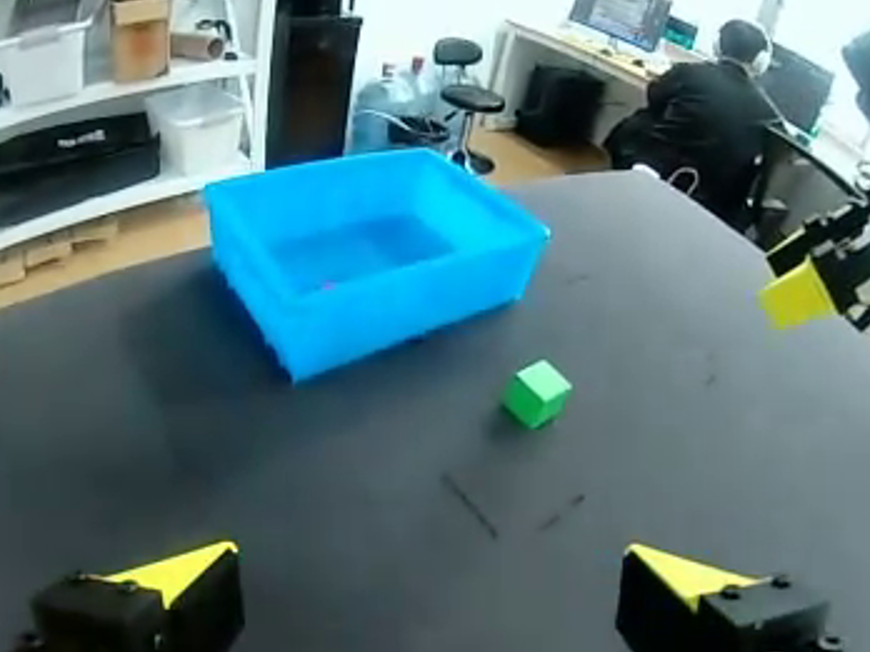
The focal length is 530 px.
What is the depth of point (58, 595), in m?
0.06
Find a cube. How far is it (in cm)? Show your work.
Position in the image: (536, 390)
Edge pixels: (512, 419), (558, 373)
Span in the image = √((558 − 512)² + (419 − 373)²) = 65 px
Physical span ≈ 4.4 cm
Depth = focal length × physical span ÷ span in the image = 530 × 4.4 ÷ 65 = 35.9 cm
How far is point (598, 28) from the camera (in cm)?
238.7
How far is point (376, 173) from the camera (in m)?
0.46
